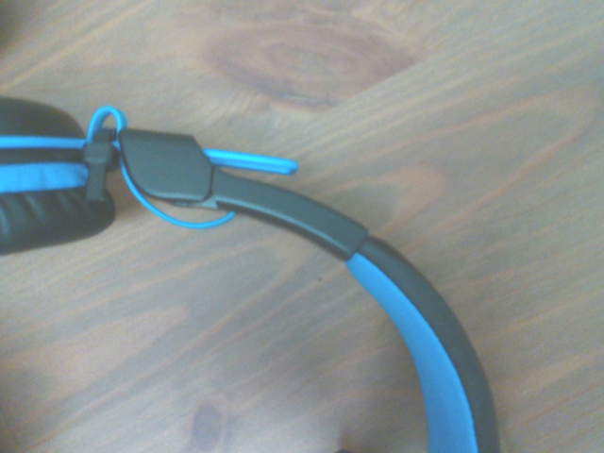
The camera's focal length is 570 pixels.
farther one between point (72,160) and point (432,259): point (432,259)
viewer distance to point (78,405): 159 mm
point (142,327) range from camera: 159 mm
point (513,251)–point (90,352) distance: 119 mm
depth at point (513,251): 154 mm
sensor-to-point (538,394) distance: 151 mm
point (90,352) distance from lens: 160 mm
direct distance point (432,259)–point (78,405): 105 mm
